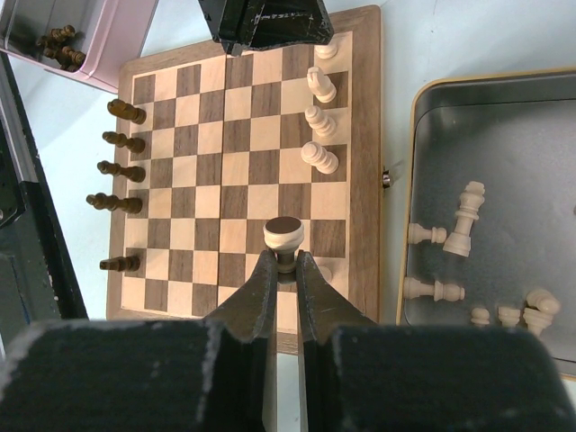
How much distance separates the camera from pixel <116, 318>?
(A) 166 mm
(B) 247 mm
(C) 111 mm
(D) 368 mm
(D)

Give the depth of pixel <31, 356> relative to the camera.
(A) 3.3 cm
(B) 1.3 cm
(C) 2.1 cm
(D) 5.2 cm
(A)

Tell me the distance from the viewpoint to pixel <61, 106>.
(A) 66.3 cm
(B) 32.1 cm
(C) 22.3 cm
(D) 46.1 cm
(D)

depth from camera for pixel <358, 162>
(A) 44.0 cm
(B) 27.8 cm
(B)

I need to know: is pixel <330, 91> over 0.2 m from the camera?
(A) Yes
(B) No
(A)

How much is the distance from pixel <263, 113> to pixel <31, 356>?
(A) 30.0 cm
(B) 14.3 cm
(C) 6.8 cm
(A)

